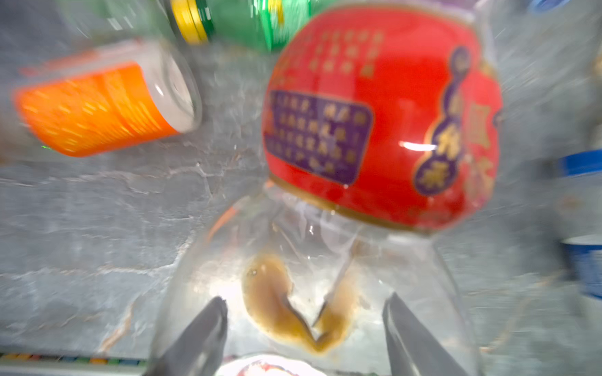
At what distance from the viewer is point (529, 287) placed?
0.212 meters

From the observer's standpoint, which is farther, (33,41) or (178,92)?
(33,41)

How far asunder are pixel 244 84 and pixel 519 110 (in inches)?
10.35

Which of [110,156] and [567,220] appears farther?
[567,220]

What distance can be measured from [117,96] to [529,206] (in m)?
0.343

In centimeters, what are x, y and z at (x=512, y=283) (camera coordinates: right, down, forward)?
(19.2, 8.1, 21.1)

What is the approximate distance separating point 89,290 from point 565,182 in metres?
0.433

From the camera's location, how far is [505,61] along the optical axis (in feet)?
0.724

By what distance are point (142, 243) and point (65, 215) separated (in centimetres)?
6.5

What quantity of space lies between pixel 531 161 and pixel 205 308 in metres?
0.295

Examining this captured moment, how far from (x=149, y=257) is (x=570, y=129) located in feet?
1.327

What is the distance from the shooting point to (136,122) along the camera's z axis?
148 mm

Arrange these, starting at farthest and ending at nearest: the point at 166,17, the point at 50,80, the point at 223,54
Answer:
the point at 223,54
the point at 166,17
the point at 50,80

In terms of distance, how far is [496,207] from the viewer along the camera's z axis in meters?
0.213

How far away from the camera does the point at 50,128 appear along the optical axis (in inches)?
5.56

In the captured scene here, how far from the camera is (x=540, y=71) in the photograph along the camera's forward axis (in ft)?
0.731

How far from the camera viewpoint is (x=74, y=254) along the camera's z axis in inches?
7.43

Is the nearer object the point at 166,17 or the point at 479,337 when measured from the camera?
the point at 166,17

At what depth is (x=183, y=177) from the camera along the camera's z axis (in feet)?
0.645

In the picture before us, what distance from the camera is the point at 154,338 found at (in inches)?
7.26

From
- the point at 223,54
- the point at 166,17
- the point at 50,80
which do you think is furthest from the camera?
the point at 223,54

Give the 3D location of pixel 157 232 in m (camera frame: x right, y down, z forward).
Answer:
(-0.119, 0.034, 0.193)

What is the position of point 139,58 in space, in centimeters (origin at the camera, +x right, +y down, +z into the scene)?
(-9.9, -7.4, 14.0)
